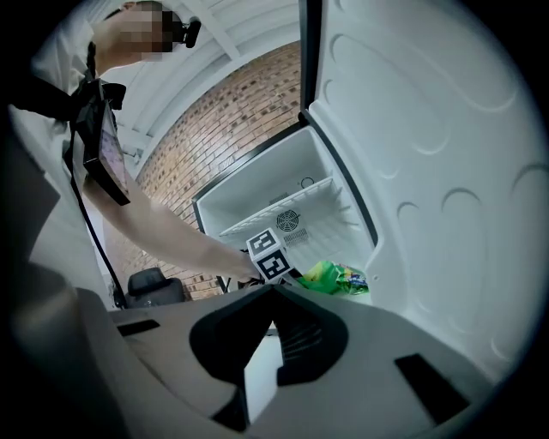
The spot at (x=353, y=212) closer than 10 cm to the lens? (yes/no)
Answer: No.
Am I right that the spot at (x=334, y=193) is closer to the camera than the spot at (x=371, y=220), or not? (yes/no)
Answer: No.
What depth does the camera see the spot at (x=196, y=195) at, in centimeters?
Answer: Approx. 36.1 cm.
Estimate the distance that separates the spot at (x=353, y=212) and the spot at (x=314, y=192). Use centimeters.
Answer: Approx. 12.7 cm.
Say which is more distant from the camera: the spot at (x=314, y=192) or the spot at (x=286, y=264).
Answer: The spot at (x=314, y=192).
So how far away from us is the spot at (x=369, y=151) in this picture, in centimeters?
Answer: Approx. 11.8 cm.
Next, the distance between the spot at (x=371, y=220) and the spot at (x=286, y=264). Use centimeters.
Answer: Approx. 17.0 cm.
